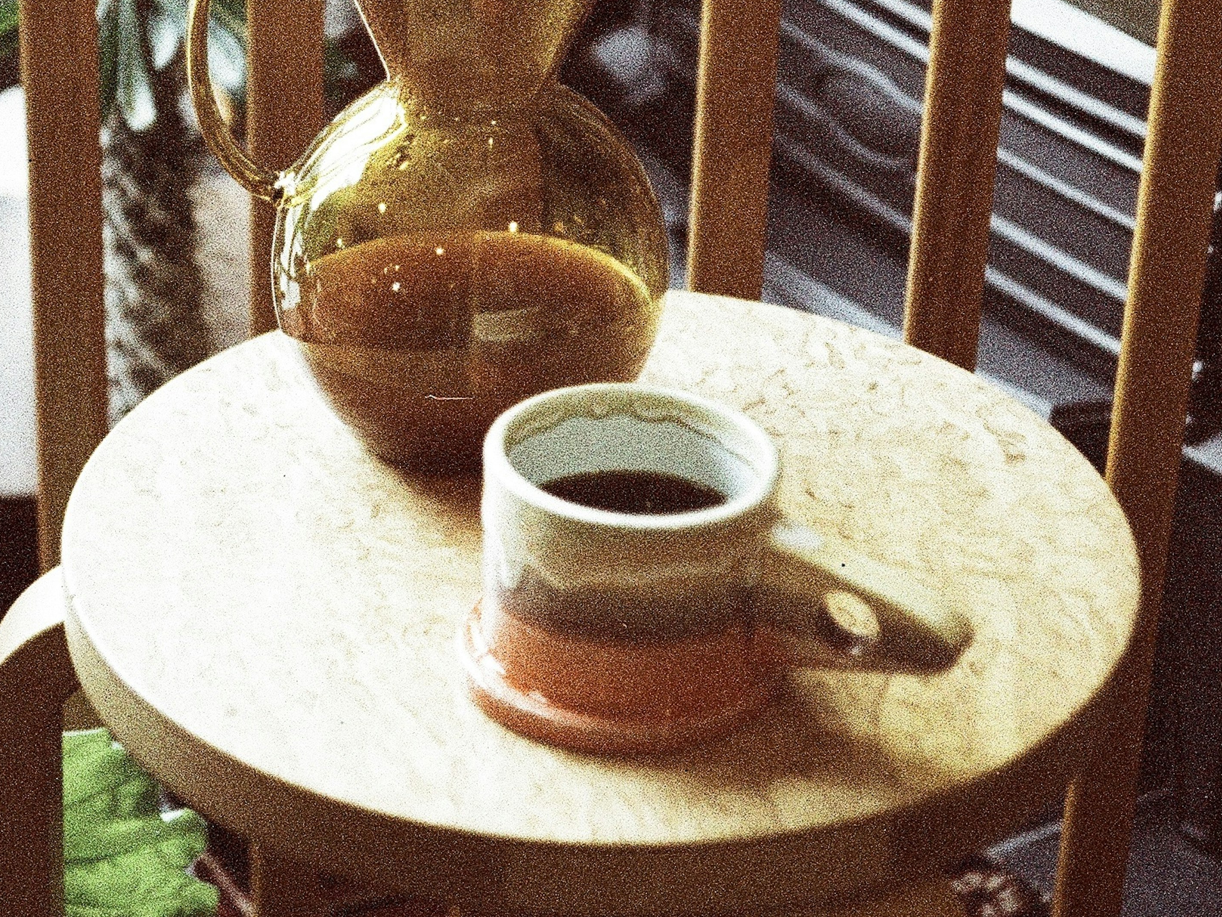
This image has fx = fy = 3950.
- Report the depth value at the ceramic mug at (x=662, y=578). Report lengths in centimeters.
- around 112.5 cm
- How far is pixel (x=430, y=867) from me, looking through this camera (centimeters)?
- around 112.0 cm
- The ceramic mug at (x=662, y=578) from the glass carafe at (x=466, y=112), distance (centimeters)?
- around 18.7 cm
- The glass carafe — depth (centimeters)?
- around 124.1 cm
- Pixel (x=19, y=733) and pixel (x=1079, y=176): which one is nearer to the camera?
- pixel (x=19, y=733)
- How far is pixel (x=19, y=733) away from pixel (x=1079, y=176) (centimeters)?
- around 81.4 cm
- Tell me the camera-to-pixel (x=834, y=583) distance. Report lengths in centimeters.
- around 114.1 cm
